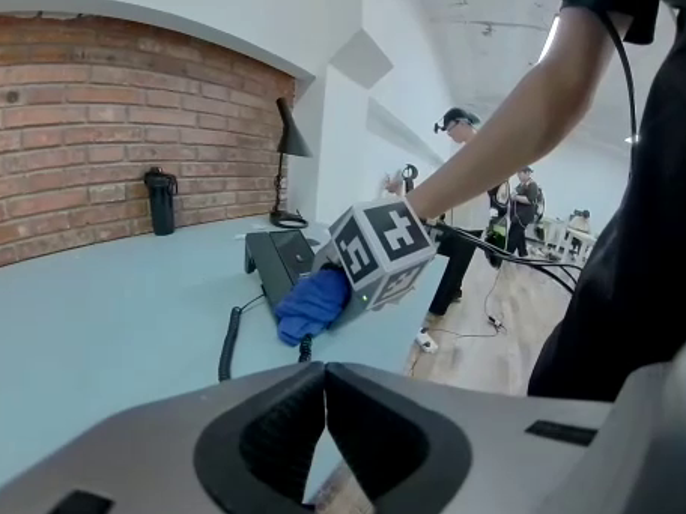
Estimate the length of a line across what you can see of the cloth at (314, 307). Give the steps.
Physical size ≈ 7.1 cm
Opposite edges: (292, 285), (332, 325)
Apparent size = √((332 - 292)² + (325 - 285)²) = 57 px
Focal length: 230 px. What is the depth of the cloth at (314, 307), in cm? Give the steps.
Depth = focal length · physical size / apparent size = 230 · 7.1 / 57 = 28.6 cm
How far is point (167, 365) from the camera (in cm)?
22.9
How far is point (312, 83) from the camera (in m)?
0.931
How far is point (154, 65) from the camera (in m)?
0.487
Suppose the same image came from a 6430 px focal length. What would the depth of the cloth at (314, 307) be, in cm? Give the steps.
Depth = focal length · physical size / apparent size = 6430 · 7.1 / 57 = 800.9 cm
